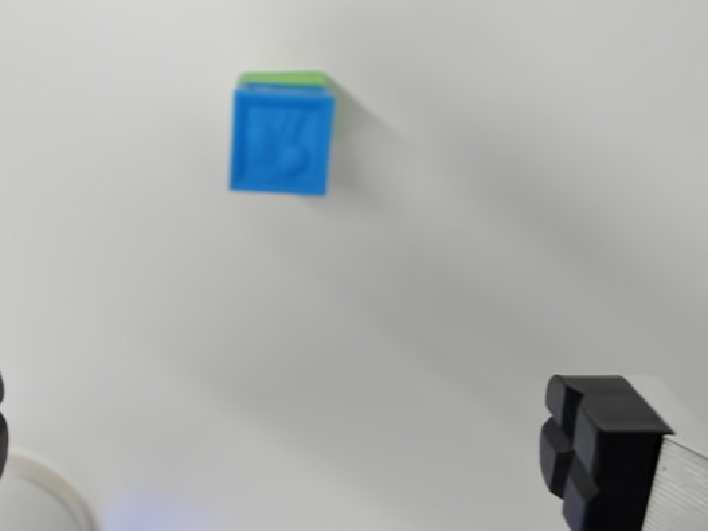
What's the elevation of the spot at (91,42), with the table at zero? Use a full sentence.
The spot at (91,42) is 0 mm above the table.

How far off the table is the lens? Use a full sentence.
The camera is 467 mm above the table.

